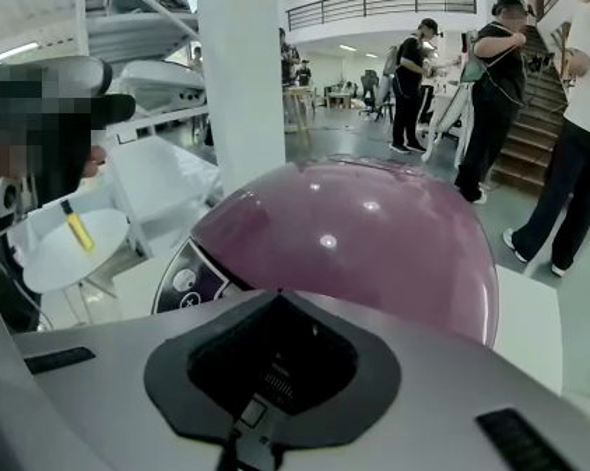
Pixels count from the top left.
Is the spot at (337, 105) less than 2 m out from the lens? Write 1 for yes and 0 for no.
0

Distance from camera to the spot at (445, 169): does it exceed 3.7 m? Write 1 for yes and 0 for no.
0

Need depth of the spot at (325, 11) from the camera. I need it in meters.
3.94 m

